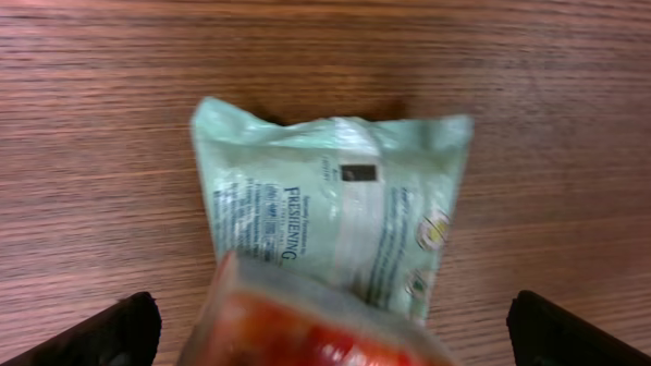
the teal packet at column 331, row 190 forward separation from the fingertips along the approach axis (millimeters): 17
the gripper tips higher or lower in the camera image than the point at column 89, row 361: higher
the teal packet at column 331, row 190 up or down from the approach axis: up
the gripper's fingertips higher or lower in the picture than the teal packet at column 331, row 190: lower
